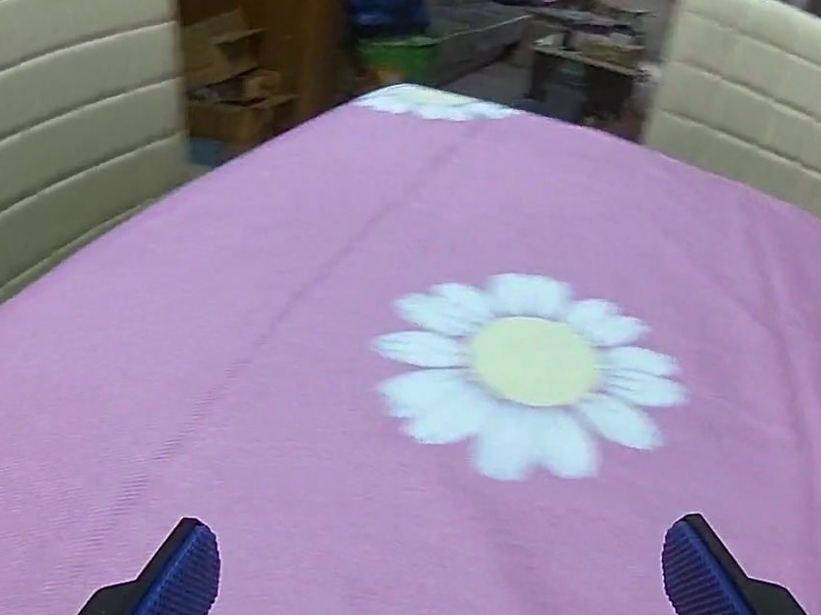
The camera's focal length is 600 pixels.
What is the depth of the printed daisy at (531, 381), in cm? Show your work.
Actual size ≈ 13.3 cm
Opposite edges: (398, 313), (659, 446)
Apparent size = √((659 - 398)² + (446 - 313)²) = 293 px
Depth = focal length × actual size / apparent size = 600 × 13.3 / 293 = 27.2 cm
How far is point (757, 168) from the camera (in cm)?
63.5
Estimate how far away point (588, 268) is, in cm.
34.1
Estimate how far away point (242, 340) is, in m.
0.256
